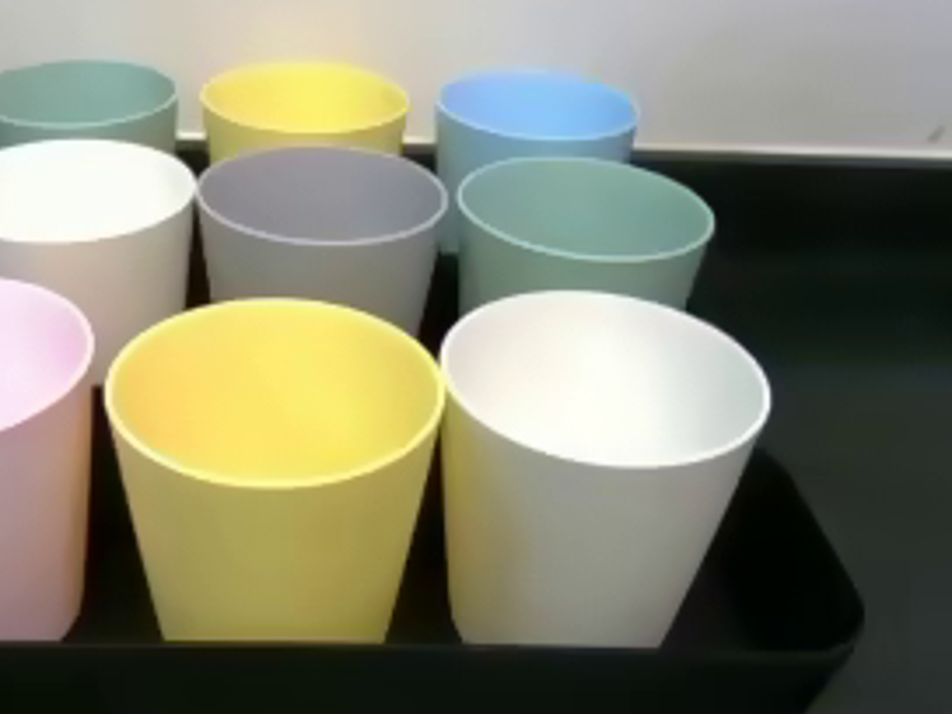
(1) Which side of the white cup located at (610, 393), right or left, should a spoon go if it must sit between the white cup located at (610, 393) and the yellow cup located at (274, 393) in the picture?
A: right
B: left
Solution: B
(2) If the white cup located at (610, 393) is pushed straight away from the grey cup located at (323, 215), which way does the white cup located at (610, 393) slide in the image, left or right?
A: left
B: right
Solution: B
